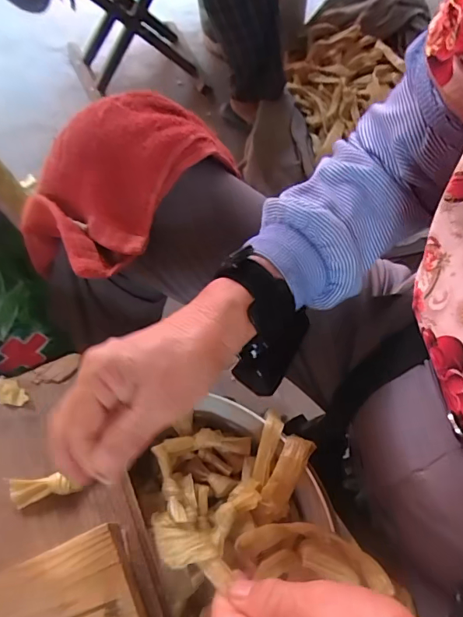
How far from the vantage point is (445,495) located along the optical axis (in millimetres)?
263

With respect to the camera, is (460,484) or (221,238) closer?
(460,484)

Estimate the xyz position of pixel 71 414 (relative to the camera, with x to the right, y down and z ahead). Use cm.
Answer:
(-9.1, 6.1, 25.3)

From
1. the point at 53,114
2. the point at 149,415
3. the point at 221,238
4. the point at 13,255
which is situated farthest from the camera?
the point at 53,114

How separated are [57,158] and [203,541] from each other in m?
0.310

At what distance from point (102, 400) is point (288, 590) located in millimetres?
146

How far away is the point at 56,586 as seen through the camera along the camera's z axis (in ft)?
0.962

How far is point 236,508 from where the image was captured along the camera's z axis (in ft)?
1.222

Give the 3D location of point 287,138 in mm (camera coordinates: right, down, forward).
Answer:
(109, -323, 871)

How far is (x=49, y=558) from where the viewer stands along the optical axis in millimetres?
303

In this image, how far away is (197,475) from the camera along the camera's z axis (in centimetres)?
41.1

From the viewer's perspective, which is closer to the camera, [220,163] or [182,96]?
[220,163]

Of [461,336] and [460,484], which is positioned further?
[460,484]

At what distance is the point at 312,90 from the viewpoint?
2.904 ft

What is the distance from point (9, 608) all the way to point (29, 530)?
55 mm

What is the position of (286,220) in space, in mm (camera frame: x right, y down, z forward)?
(39, -60, 311)

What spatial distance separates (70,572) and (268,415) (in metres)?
0.190

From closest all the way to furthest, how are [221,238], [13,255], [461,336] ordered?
[461,336]
[221,238]
[13,255]

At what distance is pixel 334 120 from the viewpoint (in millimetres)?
873

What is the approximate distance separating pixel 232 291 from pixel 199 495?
209mm

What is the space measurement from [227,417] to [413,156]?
0.279 meters

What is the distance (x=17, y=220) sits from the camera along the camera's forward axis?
0.621 metres

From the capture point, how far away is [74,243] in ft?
1.165
